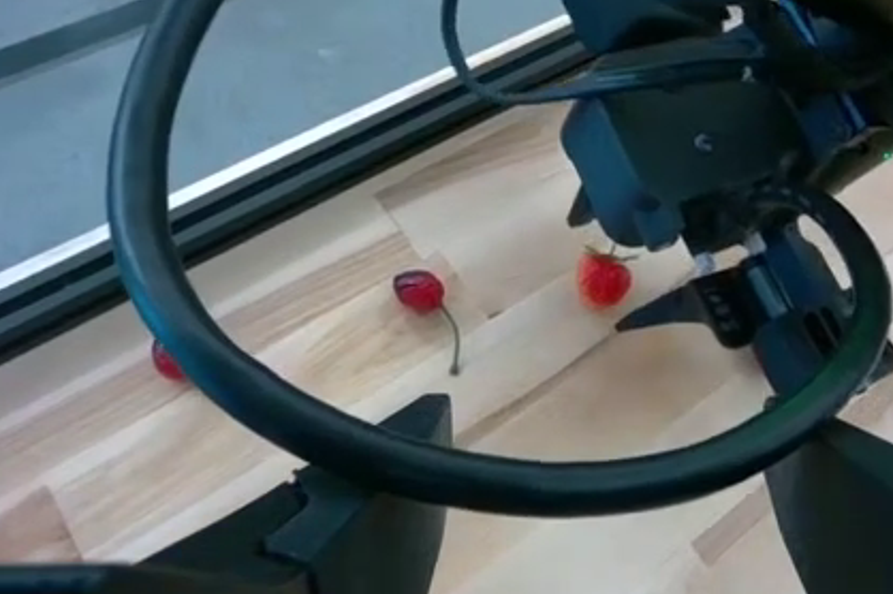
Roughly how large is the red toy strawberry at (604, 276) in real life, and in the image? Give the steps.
Real span: about 2.6 cm
Opposite edges: (577, 276), (631, 276)
Apparent span = 631 - 577 = 54 px
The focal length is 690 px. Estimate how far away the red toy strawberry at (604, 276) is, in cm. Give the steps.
Depth = focal length * real span / apparent span = 690 * 2.6 / 54 = 33.2 cm
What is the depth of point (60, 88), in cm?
133.3
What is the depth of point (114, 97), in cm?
134.1
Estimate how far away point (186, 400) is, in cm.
29.2
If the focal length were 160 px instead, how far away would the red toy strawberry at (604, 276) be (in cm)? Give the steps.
Depth = focal length * real span / apparent span = 160 * 2.6 / 54 = 7.7 cm
